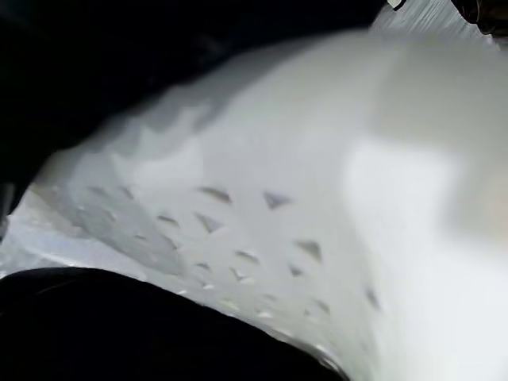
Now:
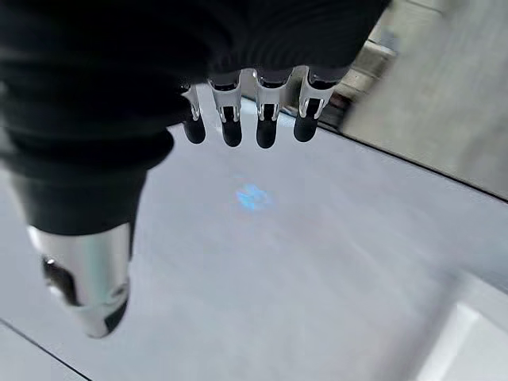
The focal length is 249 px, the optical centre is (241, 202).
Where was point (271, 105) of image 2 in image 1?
moved
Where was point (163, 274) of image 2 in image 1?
out of view
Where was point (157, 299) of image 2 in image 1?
out of view
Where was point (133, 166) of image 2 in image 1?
on the gripper
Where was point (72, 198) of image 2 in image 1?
on the gripper
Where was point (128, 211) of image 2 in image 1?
on the gripper
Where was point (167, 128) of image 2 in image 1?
on the gripper
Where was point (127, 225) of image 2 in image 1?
on the gripper
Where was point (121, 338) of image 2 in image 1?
out of view
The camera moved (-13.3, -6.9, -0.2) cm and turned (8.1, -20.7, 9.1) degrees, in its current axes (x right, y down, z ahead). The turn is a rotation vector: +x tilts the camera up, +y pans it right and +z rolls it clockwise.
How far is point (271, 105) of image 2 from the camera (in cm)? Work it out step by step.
In image 1: it moved, so can't triangulate
Depth ≈ 14.9 cm
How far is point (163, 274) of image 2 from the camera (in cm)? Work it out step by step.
In image 1: out of view, so can't triangulate
Depth ≈ 49.2 cm
